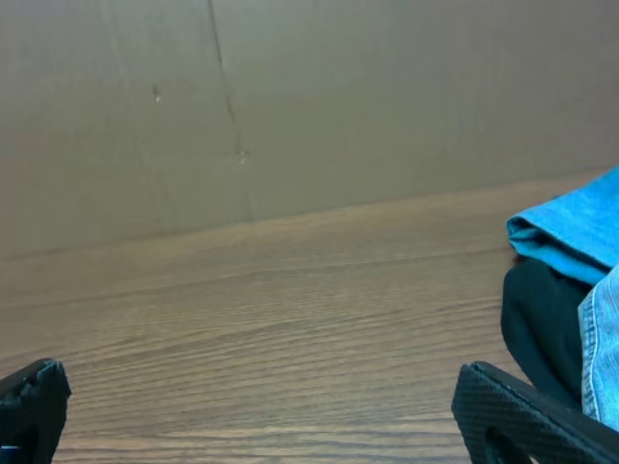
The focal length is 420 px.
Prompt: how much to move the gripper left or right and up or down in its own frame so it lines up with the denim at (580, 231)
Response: 28.5 centimetres to the right; 8.4 centimetres down

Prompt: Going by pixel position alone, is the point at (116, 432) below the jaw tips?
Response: Yes

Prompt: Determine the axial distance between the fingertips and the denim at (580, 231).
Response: Roughly 26.7 centimetres

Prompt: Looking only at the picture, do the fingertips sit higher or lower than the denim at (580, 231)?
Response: Lower

